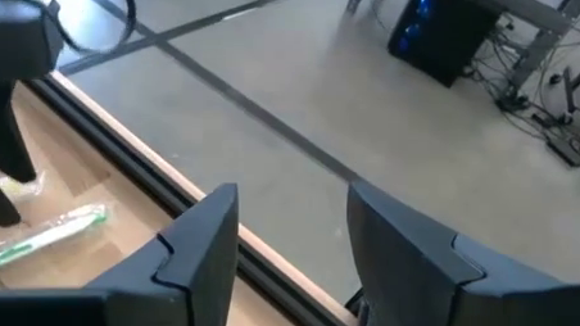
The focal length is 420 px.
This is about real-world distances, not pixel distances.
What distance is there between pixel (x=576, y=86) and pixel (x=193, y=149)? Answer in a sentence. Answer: In the real scene, pixel (x=576, y=86) and pixel (x=193, y=149) are separated by 2.45 meters, point to point.
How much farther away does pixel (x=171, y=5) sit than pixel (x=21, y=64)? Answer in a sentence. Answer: Behind pixel (x=21, y=64), at a greater camera distance, sits pixel (x=171, y=5), by 2.07 meters.
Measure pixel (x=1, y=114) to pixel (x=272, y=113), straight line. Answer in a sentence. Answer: The straight-line distance between pixel (x=1, y=114) and pixel (x=272, y=113) is 1.64 meters.
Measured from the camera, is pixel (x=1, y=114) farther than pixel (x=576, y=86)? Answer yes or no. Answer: no
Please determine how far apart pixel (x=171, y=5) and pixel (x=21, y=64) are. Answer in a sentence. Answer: Going straight from pixel (x=171, y=5) to pixel (x=21, y=64) covers 2.29 meters.
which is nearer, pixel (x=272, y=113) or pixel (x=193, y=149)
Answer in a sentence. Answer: In the depth comparison of pixel (x=272, y=113) and pixel (x=193, y=149), the closer one is pixel (x=193, y=149).
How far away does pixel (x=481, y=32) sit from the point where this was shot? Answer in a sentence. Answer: Pixel (x=481, y=32) lies at roughly 2.30 meters from the camera.
